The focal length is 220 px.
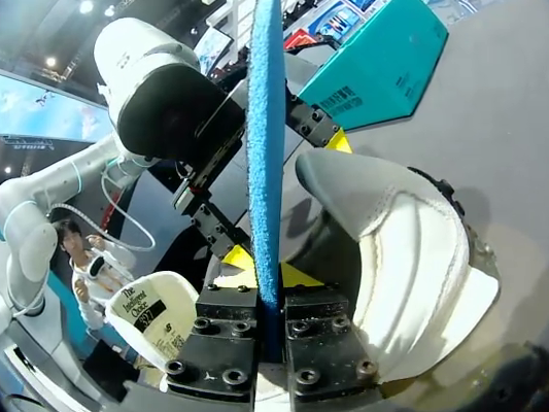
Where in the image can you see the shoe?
(411, 259)

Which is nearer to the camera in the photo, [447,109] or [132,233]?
[447,109]

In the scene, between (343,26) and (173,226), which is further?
(343,26)

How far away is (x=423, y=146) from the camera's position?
8.19 inches

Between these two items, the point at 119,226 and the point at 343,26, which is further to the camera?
the point at 343,26

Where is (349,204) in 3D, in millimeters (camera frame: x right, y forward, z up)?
(27, 75, 0)

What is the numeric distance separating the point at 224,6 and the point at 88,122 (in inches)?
210.73

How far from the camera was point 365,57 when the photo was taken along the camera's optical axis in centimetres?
23.1

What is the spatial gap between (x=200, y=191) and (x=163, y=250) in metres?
2.697

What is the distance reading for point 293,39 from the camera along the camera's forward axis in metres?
5.429

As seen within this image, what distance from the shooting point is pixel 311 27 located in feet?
17.095

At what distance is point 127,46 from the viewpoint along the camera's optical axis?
0.474 feet

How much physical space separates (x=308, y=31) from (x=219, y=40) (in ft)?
9.345

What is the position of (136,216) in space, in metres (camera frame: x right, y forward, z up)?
(-1.710, 2.334, -0.170)

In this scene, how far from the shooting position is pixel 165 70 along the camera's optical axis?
9.2 centimetres

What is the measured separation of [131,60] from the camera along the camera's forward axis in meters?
0.138

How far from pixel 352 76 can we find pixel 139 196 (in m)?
2.728

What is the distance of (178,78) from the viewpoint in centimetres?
10.3
